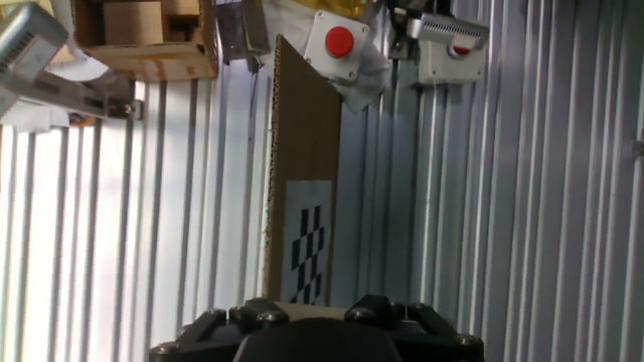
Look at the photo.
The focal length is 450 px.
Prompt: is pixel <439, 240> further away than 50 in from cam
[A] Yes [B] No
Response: [B] No

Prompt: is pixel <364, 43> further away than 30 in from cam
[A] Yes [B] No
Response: [B] No

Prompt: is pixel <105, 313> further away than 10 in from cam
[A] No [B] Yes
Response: [B] Yes

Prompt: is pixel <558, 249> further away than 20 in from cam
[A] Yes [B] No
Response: [A] Yes

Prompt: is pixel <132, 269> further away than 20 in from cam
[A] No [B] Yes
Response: [B] Yes

